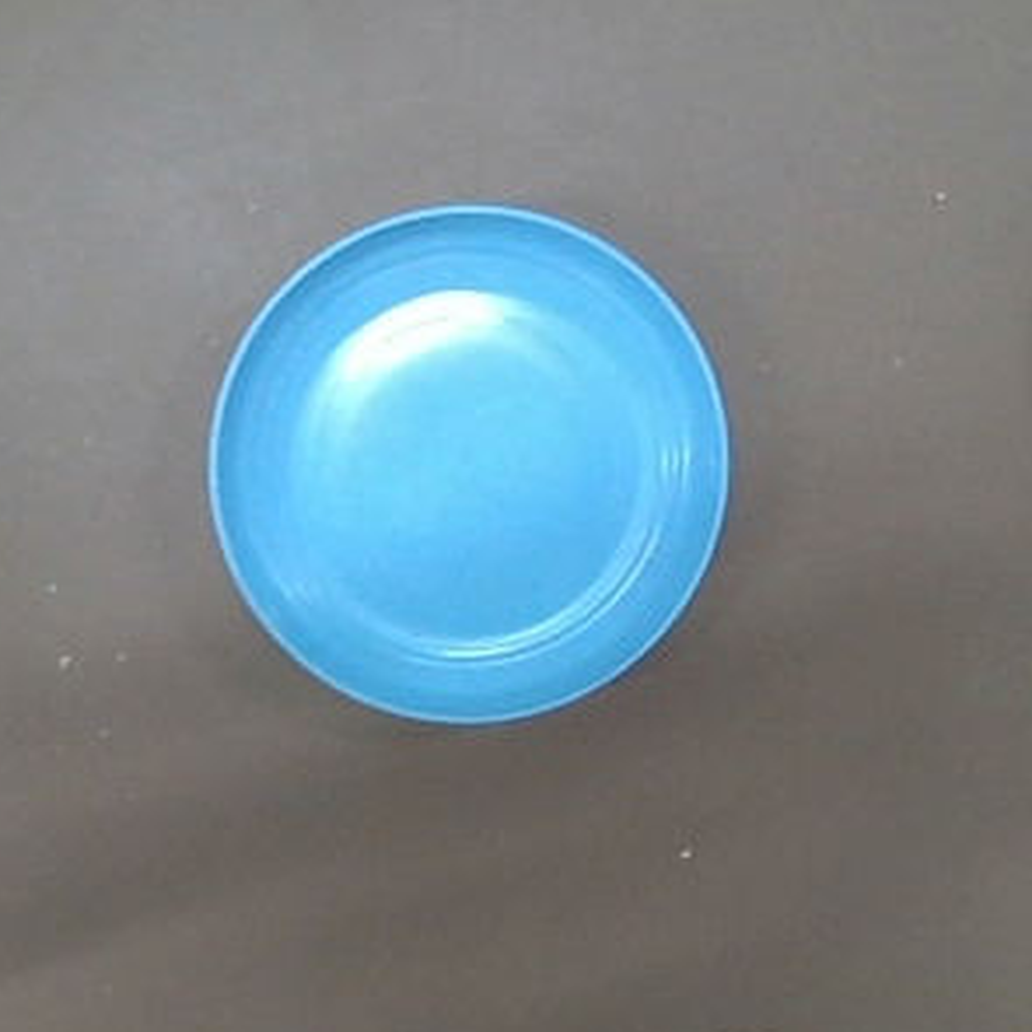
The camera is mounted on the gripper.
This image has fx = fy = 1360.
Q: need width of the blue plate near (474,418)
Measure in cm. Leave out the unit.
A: 19.8
